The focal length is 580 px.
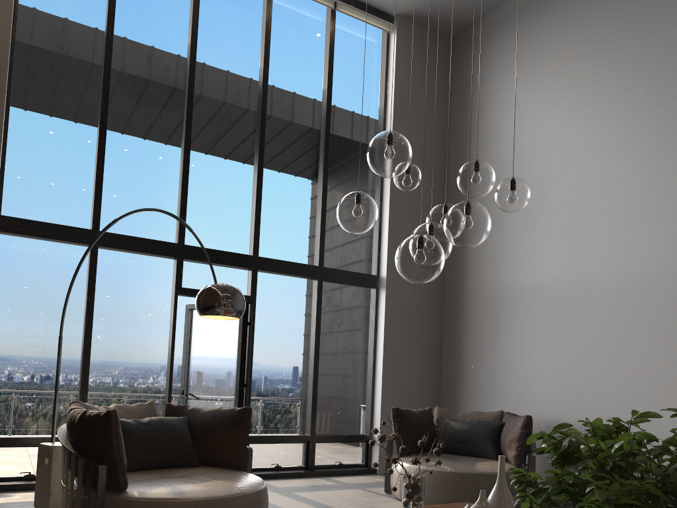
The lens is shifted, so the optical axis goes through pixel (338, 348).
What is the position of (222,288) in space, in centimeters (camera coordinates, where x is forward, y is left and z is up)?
(361, 72, 37)

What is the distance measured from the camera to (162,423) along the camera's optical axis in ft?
14.3

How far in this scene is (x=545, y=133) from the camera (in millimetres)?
6520

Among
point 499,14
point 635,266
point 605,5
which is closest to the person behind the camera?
point 635,266

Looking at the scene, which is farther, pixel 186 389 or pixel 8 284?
pixel 186 389

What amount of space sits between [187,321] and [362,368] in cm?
226

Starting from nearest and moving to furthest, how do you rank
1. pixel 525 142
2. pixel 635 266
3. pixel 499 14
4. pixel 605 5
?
pixel 635 266 → pixel 605 5 → pixel 525 142 → pixel 499 14

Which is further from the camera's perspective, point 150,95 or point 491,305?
point 491,305

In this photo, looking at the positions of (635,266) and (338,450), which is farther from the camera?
(338,450)

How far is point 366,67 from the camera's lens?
7618 millimetres

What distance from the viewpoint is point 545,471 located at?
0.57 m

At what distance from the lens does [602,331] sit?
5719 millimetres

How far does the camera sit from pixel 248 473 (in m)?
4.42

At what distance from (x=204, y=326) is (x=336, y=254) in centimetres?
187

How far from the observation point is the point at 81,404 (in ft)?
13.6

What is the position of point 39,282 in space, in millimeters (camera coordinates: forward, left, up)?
(5610, 2894, 635)

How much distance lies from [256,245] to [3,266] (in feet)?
8.35

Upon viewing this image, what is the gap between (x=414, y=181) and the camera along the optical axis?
11.2 ft

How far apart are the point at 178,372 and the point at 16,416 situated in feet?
56.8

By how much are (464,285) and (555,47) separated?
286cm

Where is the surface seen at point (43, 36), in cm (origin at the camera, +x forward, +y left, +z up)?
(568, 290, 306)

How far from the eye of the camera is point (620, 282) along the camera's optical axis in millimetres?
5590

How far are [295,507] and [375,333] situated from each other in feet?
9.74
